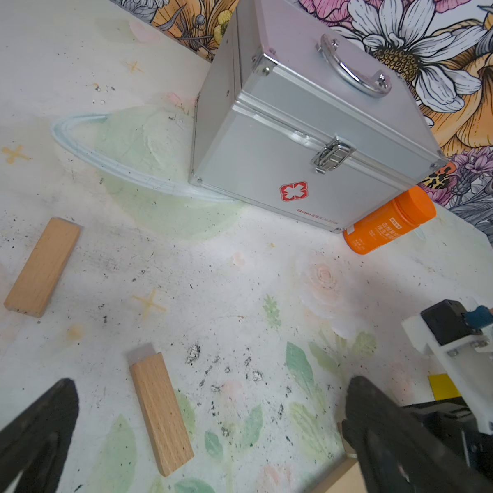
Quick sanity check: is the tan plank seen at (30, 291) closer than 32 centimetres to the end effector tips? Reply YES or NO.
YES
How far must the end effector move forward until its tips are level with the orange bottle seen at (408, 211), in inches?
10.7 inches
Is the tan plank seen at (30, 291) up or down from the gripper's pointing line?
down
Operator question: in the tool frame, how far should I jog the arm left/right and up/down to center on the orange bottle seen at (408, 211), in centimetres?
25.7 centimetres right and 4.5 centimetres down
